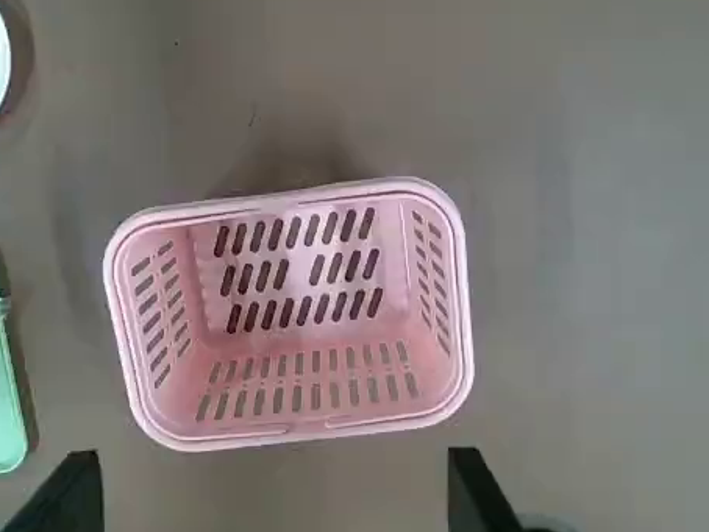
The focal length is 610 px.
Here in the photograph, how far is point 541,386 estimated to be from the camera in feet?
2.140

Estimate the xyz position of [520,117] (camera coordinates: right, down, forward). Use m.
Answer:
(0.157, -0.141, 0.580)

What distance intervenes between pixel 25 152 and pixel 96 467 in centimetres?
53.1

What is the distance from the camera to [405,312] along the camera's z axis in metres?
0.626

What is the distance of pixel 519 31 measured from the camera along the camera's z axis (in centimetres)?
56.0

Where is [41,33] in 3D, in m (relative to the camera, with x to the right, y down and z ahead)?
(-0.296, -0.220, 0.542)

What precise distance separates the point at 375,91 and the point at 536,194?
0.611ft

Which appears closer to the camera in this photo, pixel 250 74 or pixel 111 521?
pixel 250 74

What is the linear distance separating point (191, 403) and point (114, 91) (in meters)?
0.303

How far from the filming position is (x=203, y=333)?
0.620 m

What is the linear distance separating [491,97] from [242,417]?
14.55 inches

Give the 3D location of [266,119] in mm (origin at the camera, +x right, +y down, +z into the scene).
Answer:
(-85, -141, 571)

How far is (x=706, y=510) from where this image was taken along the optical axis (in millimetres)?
697

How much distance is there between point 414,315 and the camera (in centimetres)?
61.5

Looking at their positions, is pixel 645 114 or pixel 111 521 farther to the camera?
pixel 111 521

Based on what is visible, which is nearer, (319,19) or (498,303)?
(319,19)

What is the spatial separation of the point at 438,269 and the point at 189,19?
1.061 ft

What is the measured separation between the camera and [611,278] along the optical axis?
624 mm

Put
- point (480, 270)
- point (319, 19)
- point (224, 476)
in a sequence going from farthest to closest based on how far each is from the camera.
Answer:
point (224, 476), point (480, 270), point (319, 19)

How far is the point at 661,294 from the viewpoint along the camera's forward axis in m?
0.631

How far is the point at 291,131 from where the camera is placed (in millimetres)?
575

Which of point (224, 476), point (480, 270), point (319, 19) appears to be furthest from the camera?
point (224, 476)

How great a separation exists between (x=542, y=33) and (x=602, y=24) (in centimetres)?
5.4
